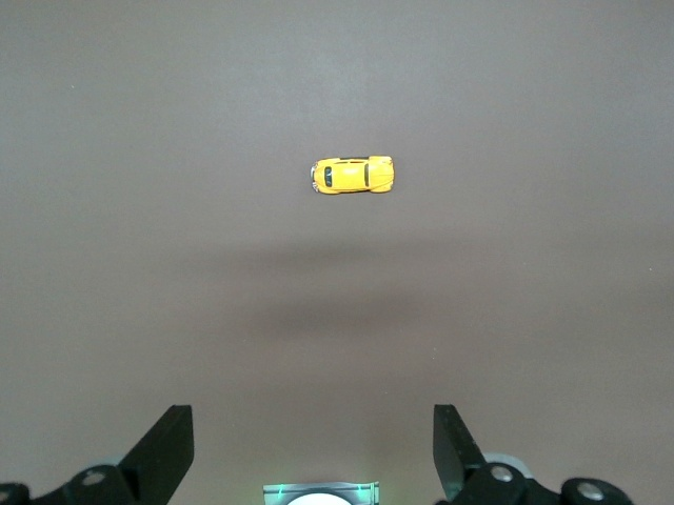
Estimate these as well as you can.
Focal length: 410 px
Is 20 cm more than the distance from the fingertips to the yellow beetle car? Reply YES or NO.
NO.
